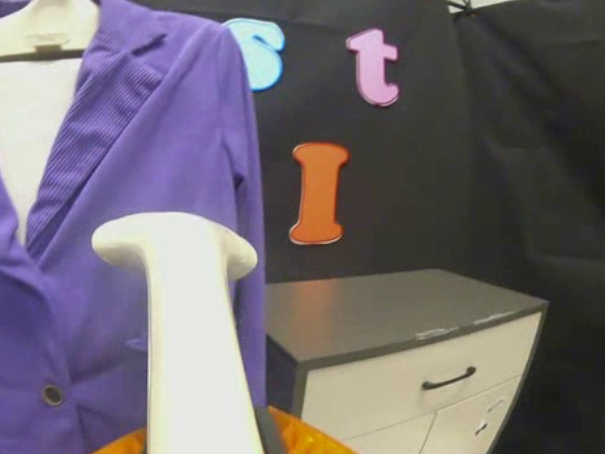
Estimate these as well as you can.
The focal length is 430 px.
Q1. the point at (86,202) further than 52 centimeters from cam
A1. no

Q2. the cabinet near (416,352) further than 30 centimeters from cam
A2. yes

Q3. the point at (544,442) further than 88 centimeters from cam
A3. yes

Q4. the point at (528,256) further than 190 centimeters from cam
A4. no

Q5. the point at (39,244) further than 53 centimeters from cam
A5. no

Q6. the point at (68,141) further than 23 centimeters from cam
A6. yes

